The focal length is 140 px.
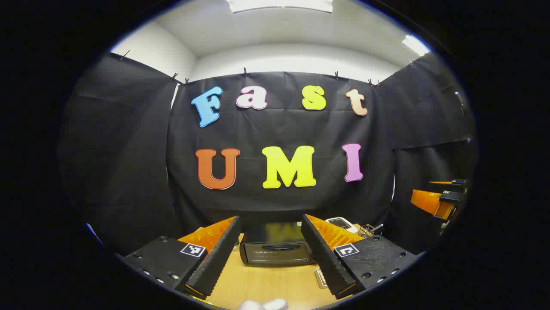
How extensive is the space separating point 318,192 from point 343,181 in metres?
0.197

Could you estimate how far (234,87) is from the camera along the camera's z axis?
34.96 inches

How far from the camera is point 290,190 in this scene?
31.69 inches

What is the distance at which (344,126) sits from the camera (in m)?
0.846

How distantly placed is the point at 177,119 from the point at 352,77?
5.272 feet

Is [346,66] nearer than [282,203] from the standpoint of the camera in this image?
No

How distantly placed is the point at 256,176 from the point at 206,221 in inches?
20.01

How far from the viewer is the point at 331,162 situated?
2.753 feet

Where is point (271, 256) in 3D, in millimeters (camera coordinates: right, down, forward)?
(-8, 420, 386)

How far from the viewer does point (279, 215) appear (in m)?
0.767

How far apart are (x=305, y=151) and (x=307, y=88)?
55.6 cm

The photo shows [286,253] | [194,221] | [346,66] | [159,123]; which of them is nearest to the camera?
[286,253]

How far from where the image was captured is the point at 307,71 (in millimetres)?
1010

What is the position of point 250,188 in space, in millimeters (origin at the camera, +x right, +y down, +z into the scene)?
(-139, 212, 801)

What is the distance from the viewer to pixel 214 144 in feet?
2.735

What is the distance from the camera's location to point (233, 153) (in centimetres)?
83.0

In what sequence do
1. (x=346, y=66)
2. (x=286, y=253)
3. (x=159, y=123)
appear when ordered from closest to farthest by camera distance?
(x=286, y=253), (x=159, y=123), (x=346, y=66)

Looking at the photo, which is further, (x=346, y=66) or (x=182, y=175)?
(x=346, y=66)

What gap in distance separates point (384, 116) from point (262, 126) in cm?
97.7

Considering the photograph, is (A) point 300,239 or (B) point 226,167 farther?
(B) point 226,167

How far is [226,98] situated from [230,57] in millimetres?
1147

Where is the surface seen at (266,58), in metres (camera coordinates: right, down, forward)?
(-0.080, -1.333, 1.214)

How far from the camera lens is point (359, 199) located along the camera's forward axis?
2.602 feet
